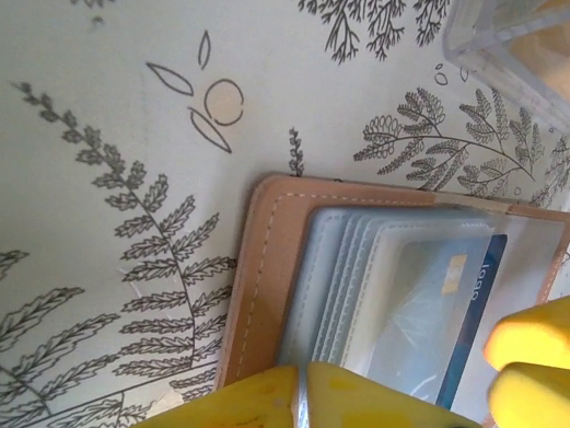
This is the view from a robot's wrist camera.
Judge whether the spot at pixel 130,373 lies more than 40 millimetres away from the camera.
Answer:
Yes.
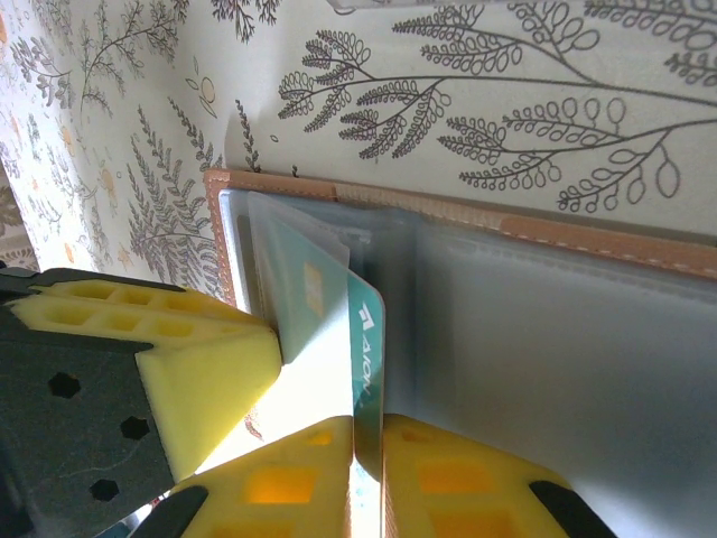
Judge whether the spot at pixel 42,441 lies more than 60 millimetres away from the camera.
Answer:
Yes.
